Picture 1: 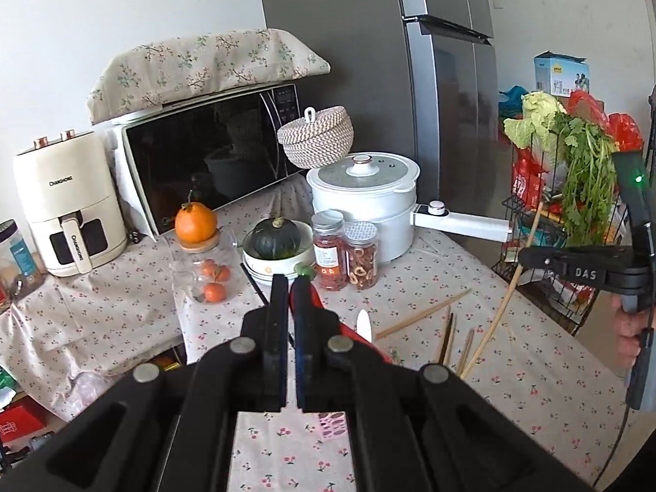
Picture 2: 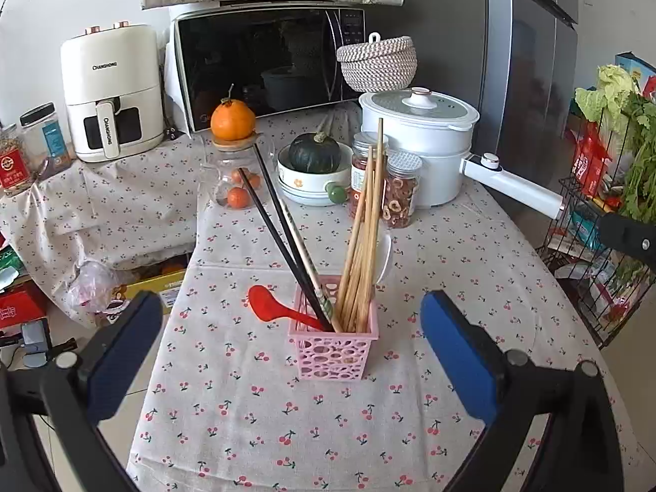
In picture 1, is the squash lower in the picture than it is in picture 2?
yes
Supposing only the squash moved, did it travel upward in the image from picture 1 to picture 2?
yes
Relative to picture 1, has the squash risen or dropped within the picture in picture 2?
risen
